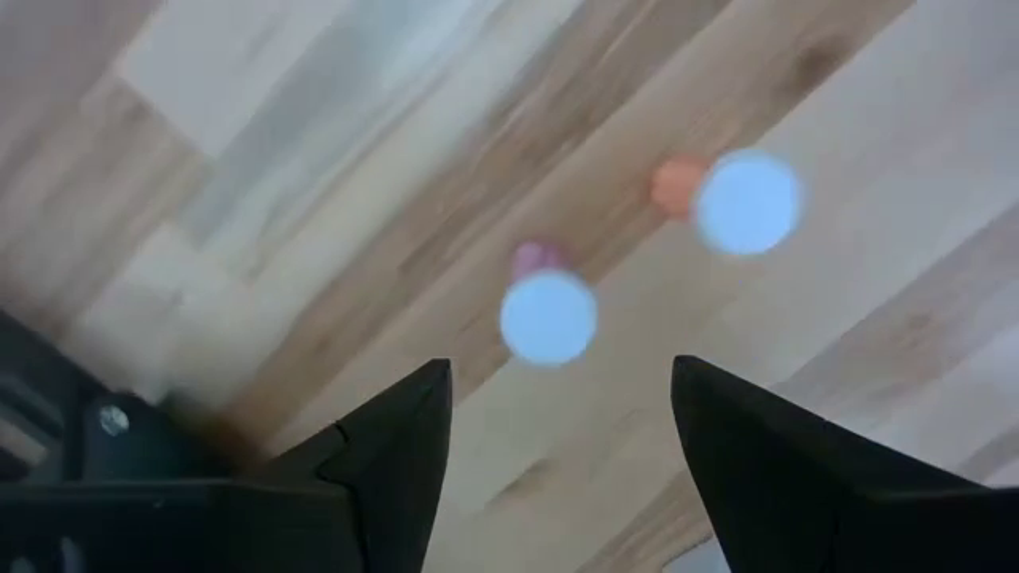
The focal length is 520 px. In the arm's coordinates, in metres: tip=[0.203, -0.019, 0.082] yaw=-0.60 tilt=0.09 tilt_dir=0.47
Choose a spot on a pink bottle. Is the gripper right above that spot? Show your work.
Pink bottle: at (548, 315)
Where the gripper would land: (546, 327)
Offset right in the image ≈ 0.001 m
Offset up in the image ≈ 0.003 m
Image right, in the arm's axes = (cos(yaw), sin(yaw)) = (cos(-0.60), sin(-0.60)) = (0.825, -0.565)
Image up, in the arm's axes = (-sin(yaw), cos(yaw)) = (0.565, 0.825)
Move = offset right × image right + offset up × image up = 0.001 × (0.825, -0.565) + 0.003 × (0.565, 0.825) = (0.003, 0.002) m
Target = tip + move = (0.203, -0.019) + (0.003, 0.002) = (0.206, -0.017) m
Distance to move = √(0.003² + 0.002²) = 0.004 m
Lined up (within 0.02 m)? 0.004 < 0.02, so yes
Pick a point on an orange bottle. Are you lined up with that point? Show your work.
Orange bottle: at (744, 202)
Where the gripper would land: (546, 327)
Offset right in the image ≈ 0.051 m
Offset up in the image ≈ 0.034 m
Image right, in the arm's axes = (cos(yaw), sin(yaw)) = (cos(-0.60), sin(-0.60)) = (0.825, -0.565)
Image up, in the arm's axes = (-sin(yaw), cos(yaw)) = (0.565, 0.825)
Move = offset right × image right + offset up × image up = 0.051 × (0.825, -0.565) + 0.034 × (0.565, 0.825) = (0.061, -0.001) m
Target = tip + move = (0.203, -0.019) + (0.061, -0.001) = (0.264, -0.020) m
Distance to move = √(0.061² + (-0.001)²) = 0.061 m
Lined up (within 0.02 m)? 0.061 ≥ 0.02, so no
